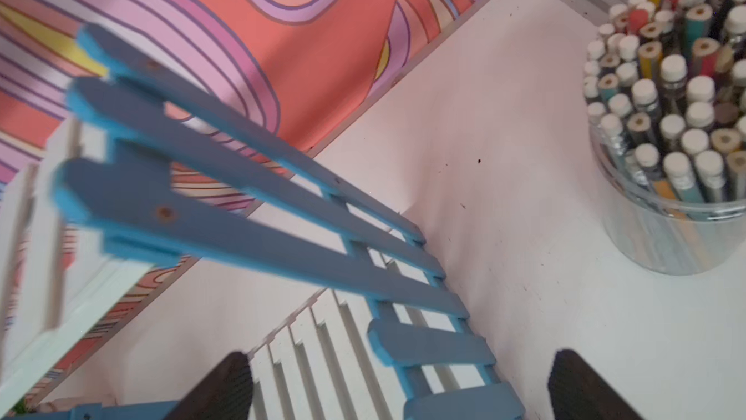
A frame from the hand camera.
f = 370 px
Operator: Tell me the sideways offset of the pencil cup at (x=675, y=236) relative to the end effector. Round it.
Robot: Right by 14 cm
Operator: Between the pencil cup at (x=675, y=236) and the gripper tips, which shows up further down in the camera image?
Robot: The gripper tips
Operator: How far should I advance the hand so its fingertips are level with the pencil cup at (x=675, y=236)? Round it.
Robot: About 10 cm
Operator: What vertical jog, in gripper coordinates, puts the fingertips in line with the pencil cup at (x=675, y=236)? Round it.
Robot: Down by 3 cm
